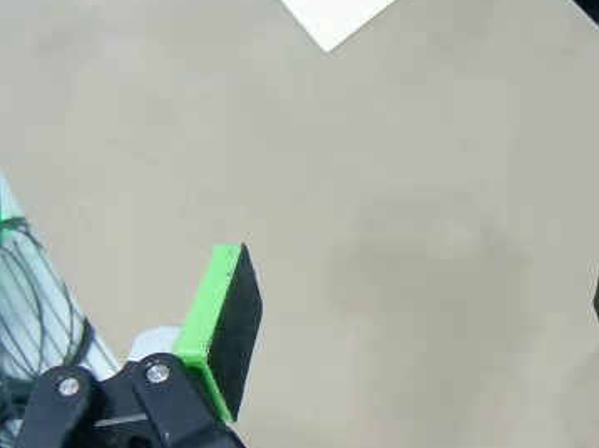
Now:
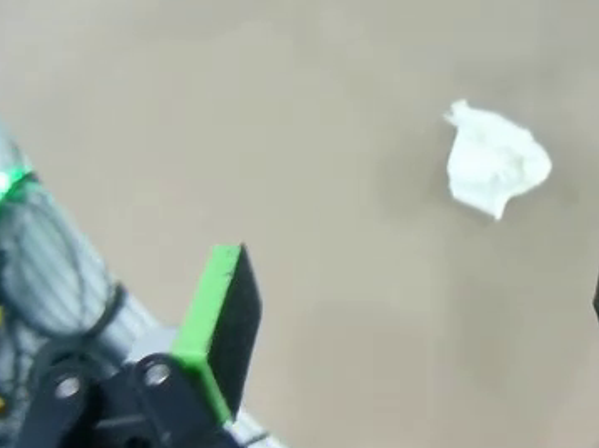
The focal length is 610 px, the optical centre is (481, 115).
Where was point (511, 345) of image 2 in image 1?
[458, 425]
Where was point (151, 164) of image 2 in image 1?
[141, 230]
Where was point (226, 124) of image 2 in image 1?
[218, 204]
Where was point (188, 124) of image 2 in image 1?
[181, 199]
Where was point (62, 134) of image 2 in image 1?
[57, 188]
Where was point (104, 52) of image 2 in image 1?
[108, 120]
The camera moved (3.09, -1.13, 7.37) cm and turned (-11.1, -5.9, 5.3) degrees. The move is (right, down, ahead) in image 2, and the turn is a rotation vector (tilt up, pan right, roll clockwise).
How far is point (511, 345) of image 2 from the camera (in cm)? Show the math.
Same point in image 1: (458, 425)
Lens distortion: too large to triangulate
Depth ≈ 48.1 cm
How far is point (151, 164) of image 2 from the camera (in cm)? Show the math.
Same point in image 1: (141, 230)
Lens distortion: too large to triangulate
Depth ≈ 49.8 cm
